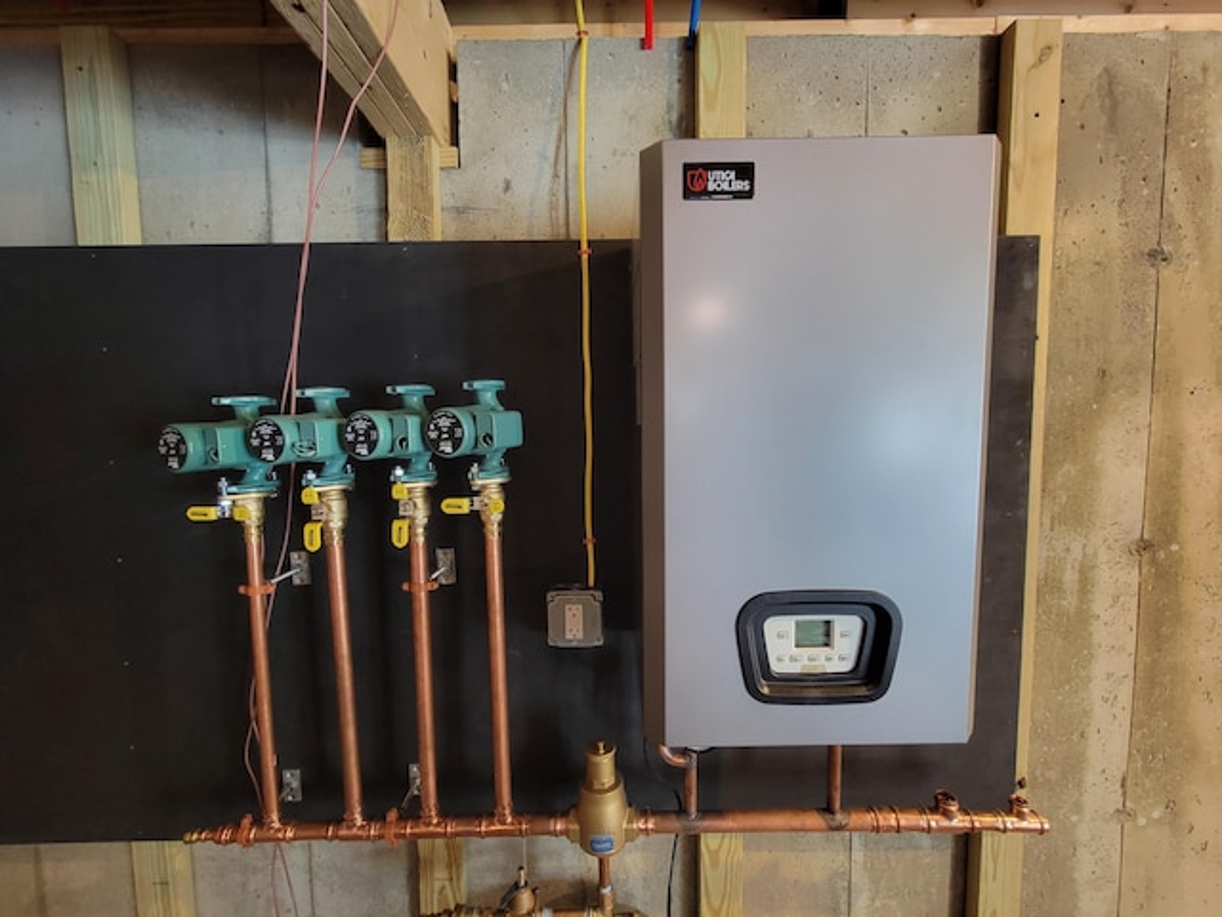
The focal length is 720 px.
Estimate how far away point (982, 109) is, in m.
1.196
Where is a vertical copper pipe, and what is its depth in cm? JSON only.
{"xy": [344, 660], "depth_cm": 111.8}
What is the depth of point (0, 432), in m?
1.146
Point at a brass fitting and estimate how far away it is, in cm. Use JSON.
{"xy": [602, 805], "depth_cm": 108.6}
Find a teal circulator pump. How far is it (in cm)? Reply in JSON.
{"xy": [220, 446], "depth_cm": 99.4}
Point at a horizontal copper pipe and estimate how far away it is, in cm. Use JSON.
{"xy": [657, 824], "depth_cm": 115.1}
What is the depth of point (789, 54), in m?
1.187
